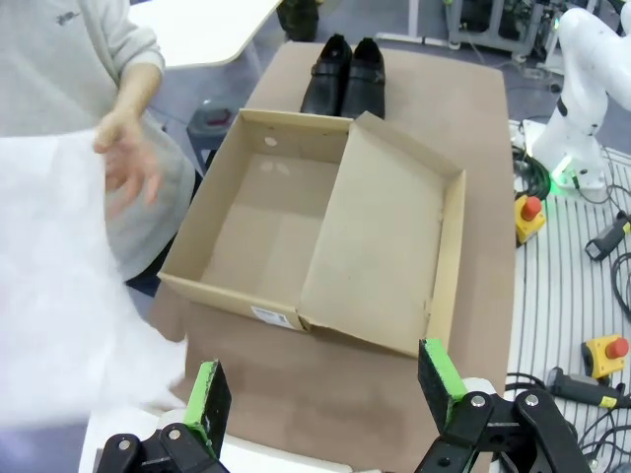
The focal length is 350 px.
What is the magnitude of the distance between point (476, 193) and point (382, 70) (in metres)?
0.329

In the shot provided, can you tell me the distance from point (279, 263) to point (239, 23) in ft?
2.701

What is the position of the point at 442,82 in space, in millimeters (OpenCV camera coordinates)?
(283, -411, 746)

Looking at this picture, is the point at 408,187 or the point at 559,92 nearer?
the point at 408,187

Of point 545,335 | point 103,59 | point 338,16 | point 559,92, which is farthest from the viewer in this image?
point 338,16

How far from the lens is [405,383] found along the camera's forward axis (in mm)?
505

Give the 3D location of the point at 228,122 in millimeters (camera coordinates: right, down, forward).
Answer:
(-412, -579, 1445)

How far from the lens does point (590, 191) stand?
2.217 ft

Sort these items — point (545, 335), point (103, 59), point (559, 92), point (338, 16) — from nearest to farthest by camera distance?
point (103, 59) → point (545, 335) → point (559, 92) → point (338, 16)

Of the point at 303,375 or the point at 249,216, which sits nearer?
the point at 303,375

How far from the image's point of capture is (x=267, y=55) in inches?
85.57

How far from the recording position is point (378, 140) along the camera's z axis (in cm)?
56.5

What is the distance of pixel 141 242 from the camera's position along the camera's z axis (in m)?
0.677

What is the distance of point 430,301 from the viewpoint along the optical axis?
0.542m

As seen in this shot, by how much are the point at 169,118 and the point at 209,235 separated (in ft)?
6.249

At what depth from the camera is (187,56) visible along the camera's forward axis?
860 millimetres

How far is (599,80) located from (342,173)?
496 mm

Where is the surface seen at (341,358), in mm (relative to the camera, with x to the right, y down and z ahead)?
(29, 158, 529)

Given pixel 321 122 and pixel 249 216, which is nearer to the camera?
pixel 321 122

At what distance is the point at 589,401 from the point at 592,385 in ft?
0.100

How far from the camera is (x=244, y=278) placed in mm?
591

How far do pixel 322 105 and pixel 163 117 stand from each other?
1882 millimetres

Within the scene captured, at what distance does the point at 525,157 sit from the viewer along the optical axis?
732mm
